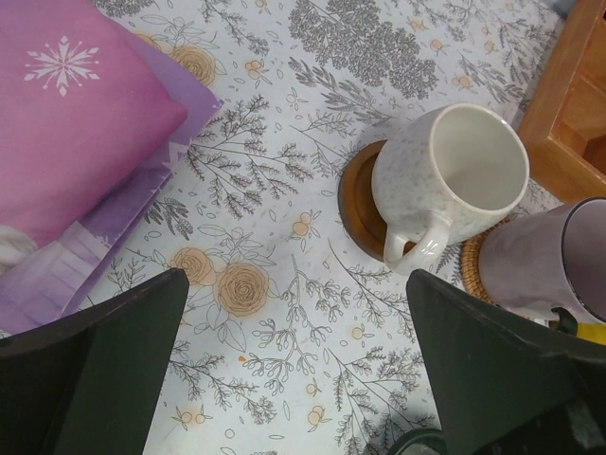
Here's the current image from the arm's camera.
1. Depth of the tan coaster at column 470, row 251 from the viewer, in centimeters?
It's roughly 32.3 centimeters from the lens.
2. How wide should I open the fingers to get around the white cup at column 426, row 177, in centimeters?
About 10.5 centimeters, judging by the image.
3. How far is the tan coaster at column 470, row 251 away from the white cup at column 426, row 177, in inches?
Around 5.1 inches, point to point.
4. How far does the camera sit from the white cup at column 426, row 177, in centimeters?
Close to 22.7 centimeters.
